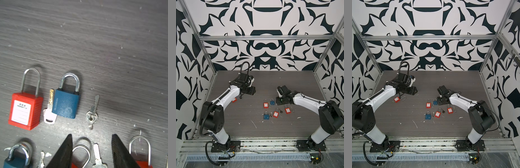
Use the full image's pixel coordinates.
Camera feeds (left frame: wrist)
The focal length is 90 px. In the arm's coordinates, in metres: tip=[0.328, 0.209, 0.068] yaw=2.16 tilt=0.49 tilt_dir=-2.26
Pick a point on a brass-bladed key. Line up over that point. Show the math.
Brass-bladed key: pixel (50, 107)
Spot straight below the gripper: (97, 118)
Error right in the picture ≈ -0.076 m
Error up in the picture ≈ 0.016 m
Picture right, in the arm's axes = (cos(yaw), sin(yaw)) = (cos(2.16), sin(2.16)) = (-0.556, 0.831)
Picture up, in the arm's axes = (-sin(yaw), cos(yaw)) = (-0.831, -0.556)
Move = error right × picture right + error up × picture up = -0.076 × (-0.556, 0.831) + 0.016 × (-0.831, -0.556) = (0.029, -0.072) m
Target = tip + move = (0.328, 0.209) + (0.029, -0.072) = (0.357, 0.137) m
Distance to move = √(0.029² + (-0.072)²) = 0.078 m
Lined up already (within 0.02 m)? 0.078 ≥ 0.02, so no
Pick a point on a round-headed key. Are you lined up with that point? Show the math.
Round-headed key: pixel (91, 115)
Spot straight below the gripper: (97, 118)
Error right in the picture ≈ -0.008 m
Error up in the picture ≈ 0.006 m
Picture right, in the arm's axes = (cos(yaw), sin(yaw)) = (cos(2.16), sin(2.16)) = (-0.556, 0.831)
Picture up, in the arm's axes = (-sin(yaw), cos(yaw)) = (-0.831, -0.556)
Move = error right × picture right + error up × picture up = -0.008 × (-0.556, 0.831) + 0.006 × (-0.831, -0.556) = (-0.001, -0.010) m
Target = tip + move = (0.328, 0.209) + (-0.001, -0.010) = (0.327, 0.199) m
Distance to move = √((-0.001)² + (-0.010)²) = 0.010 m
Lined up (within 0.02 m)? 0.010 < 0.02, so yes
